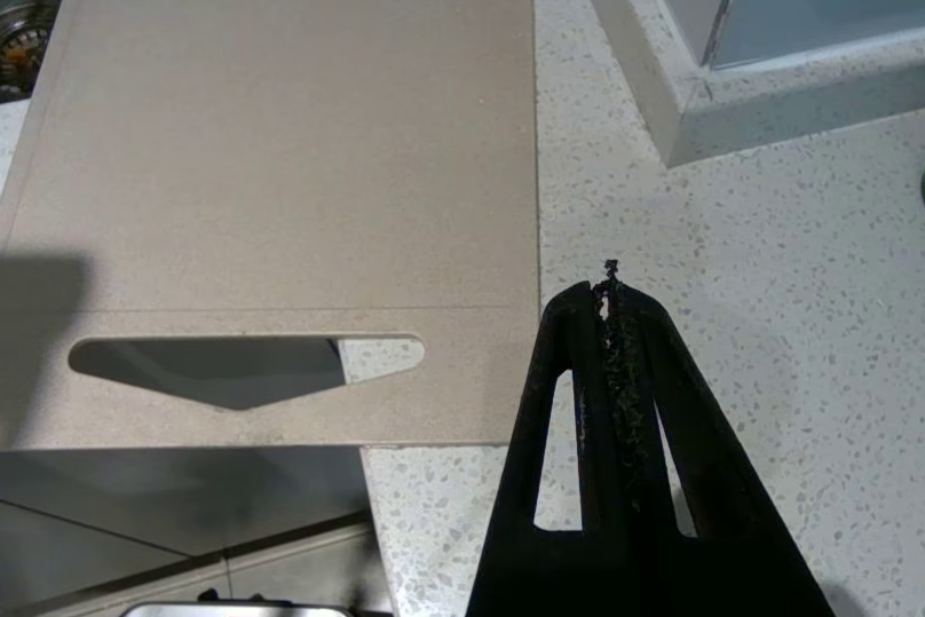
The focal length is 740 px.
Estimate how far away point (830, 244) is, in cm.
34.5
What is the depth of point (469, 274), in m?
0.332
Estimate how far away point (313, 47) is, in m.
0.384
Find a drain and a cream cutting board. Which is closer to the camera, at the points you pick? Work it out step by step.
Drain: at (4, 55), depth ≈ 64.6 cm
Cream cutting board: at (273, 179), depth ≈ 35.2 cm
Compare the depths: 35.2 < 64.6
Closer to the camera: cream cutting board
